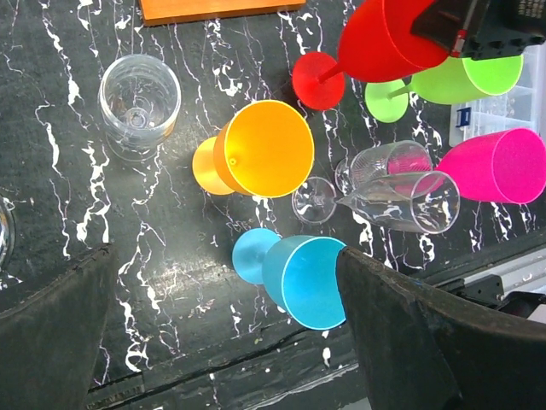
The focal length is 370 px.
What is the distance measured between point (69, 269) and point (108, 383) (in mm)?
404

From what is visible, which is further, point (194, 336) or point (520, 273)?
point (520, 273)

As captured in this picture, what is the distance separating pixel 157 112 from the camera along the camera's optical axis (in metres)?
0.278

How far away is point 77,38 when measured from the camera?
0.403 meters

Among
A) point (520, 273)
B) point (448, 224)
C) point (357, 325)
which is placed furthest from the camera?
point (520, 273)

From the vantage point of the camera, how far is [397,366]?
0.328 feet

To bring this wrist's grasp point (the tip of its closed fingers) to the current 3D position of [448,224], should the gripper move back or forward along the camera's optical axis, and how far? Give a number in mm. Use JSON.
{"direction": "forward", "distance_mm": 188}

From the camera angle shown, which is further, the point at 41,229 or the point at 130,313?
the point at 130,313

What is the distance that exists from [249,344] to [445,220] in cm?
29.6

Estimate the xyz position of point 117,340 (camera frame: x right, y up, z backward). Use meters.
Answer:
(-0.189, -0.164, -0.426)

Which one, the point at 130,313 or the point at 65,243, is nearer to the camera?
the point at 65,243

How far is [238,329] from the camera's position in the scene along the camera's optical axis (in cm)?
48.5

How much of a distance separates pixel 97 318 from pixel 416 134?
56.1cm

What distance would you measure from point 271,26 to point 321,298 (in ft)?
1.162

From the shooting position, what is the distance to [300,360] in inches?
20.57

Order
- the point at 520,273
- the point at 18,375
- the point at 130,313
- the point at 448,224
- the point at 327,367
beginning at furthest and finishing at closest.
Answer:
the point at 520,273 > the point at 327,367 > the point at 130,313 > the point at 448,224 > the point at 18,375

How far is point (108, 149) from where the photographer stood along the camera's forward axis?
0.418 meters

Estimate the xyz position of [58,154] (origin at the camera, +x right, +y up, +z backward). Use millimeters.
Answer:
(-246, 58, -397)

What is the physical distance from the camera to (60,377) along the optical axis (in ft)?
0.310

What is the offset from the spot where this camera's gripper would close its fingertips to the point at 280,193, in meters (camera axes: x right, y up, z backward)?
(0.025, 0.029, -0.178)

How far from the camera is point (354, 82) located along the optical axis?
544mm

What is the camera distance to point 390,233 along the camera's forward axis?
57.2 cm

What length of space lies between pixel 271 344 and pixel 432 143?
0.388 meters

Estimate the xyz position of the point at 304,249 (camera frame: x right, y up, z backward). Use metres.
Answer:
(0.031, -0.046, -0.382)

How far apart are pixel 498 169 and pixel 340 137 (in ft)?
0.633

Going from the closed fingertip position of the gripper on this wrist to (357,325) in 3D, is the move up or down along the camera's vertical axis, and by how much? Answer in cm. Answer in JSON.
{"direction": "down", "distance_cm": 2.2}

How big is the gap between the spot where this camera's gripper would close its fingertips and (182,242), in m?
0.322
